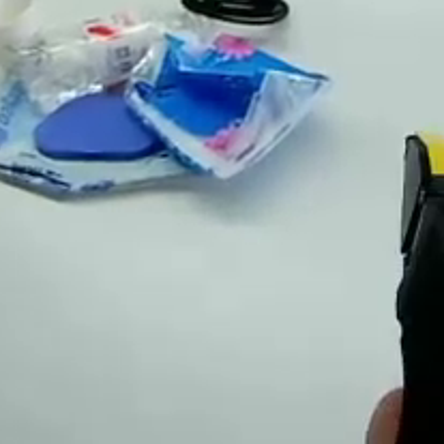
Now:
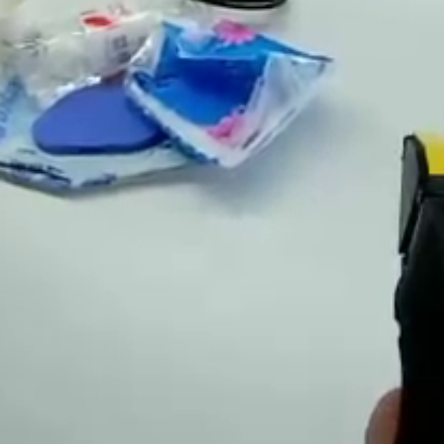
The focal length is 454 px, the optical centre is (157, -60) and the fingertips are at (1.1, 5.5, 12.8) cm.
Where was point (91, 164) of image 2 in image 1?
[90, 169]
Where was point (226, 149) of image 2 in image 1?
[221, 160]
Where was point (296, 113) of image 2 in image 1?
[290, 128]
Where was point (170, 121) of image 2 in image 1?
[168, 131]
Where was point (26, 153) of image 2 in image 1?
[27, 157]
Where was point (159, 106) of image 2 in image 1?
[159, 116]
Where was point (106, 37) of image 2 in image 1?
[109, 47]
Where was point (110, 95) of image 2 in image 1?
[111, 103]
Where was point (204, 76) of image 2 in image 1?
[204, 88]
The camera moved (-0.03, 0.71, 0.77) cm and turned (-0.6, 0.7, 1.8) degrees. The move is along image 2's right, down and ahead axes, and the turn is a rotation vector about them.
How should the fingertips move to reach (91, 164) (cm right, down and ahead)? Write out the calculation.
In image 1: (90, 169)
Lens distortion: too large to triangulate
Estimated depth ≈ 29.1 cm
Right of the camera ≈ -4.7 cm
Down from the camera ≈ 15.9 cm
Offset = (right, down, depth) − fingertips = (-4.7, 15.9, 29.1) − (1.1, 5.5, 12.8) = (-5.8, 10.4, 16.3) cm
If I closed now, would that point be between the fingertips? no
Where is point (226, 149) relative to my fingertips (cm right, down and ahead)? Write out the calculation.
In image 1: (221, 160)
Lens distortion: too large to triangulate
Estimated depth ≈ 23.9 cm
Right of the camera ≈ 3.9 cm
Down from the camera ≈ 12.0 cm
Offset = (right, down, depth) − fingertips = (3.9, 12.0, 23.9) − (1.1, 5.5, 12.8) = (2.8, 6.5, 11.1) cm
If I closed now, would that point be between the fingertips? no
